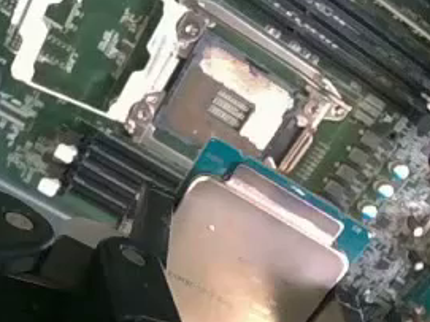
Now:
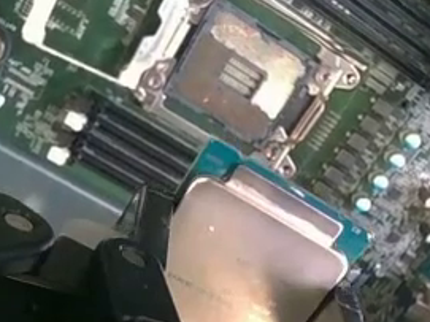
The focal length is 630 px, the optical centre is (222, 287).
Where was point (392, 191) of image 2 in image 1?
[381, 219]
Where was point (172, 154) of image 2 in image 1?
[162, 184]
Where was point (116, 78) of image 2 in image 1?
[105, 112]
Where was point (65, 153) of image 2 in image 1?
[56, 184]
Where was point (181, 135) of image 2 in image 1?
[171, 165]
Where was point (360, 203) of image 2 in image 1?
hidden
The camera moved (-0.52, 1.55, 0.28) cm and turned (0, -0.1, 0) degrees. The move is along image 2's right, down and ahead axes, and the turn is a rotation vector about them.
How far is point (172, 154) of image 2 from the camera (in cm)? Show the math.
In image 1: (162, 184)
Lens distortion: small
With the camera's turn undone = (162, 184) rotated by (0, 0.1, 0) degrees = (163, 184)
Parallax in y = 184 - 154 = 30 px
Pixels from centre = 184 - 287 = -103 px
Depth = (focal length * move down - pixels from centre * move ahead) / parallax = (630 * 1.55 - (-103) * 0.28) / 30 = (976.5 - (-28.84)) / 30 = 1005.34 / 30 = 33.5 cm
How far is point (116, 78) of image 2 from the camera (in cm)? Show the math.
In image 1: (105, 112)
Lens distortion: small
With the camera's turn undone = (105, 112) rotated by (0, 0.1, 0) degrees = (106, 112)
Parallax in y = 112 - 78 = 34 px
Pixels from centre = 112 - 287 = -175 px
Depth = (focal length * move down - pixels from centre * move ahead) / parallax = (630 * 1.55 - (-175) * 0.28) / 34 = (976.5 - (-49)) / 34 = 1025.5 / 34 = 30.2 cm
